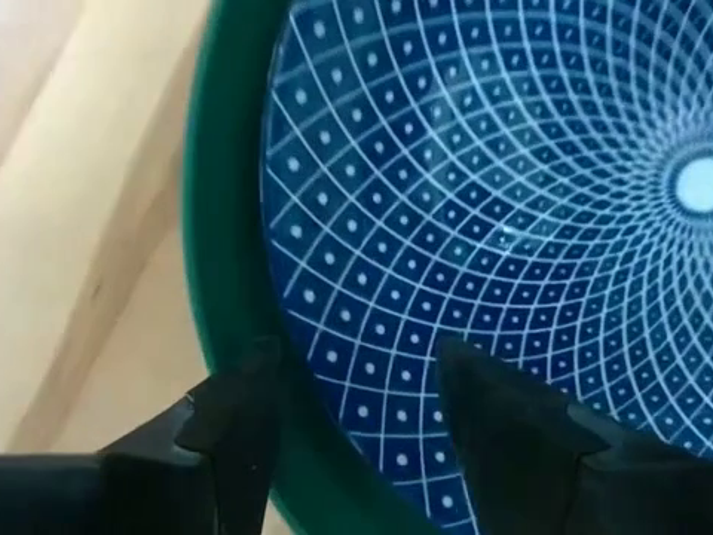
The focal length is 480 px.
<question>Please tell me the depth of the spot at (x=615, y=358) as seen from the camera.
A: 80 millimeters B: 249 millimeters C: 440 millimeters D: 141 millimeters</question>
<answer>D: 141 millimeters</answer>
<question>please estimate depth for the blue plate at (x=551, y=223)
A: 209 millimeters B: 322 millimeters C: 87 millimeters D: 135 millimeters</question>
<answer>D: 135 millimeters</answer>
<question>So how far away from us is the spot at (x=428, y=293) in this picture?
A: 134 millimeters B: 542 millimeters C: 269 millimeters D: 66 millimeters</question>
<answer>A: 134 millimeters</answer>
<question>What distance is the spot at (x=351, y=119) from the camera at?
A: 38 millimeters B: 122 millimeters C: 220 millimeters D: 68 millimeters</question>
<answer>B: 122 millimeters</answer>
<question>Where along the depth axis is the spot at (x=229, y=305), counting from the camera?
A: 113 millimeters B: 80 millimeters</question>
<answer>A: 113 millimeters</answer>
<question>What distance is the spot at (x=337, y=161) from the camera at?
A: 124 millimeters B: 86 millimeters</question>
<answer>A: 124 millimeters</answer>
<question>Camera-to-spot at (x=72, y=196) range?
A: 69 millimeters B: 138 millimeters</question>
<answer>B: 138 millimeters</answer>
